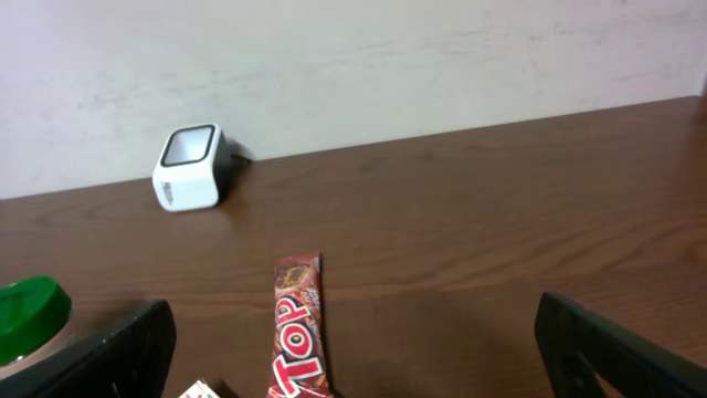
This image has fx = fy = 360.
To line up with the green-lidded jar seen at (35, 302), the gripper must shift left.
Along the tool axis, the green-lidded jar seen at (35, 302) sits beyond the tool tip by 5.0 in.
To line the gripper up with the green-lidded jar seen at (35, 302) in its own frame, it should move 8.9 in left and 4.0 in down.
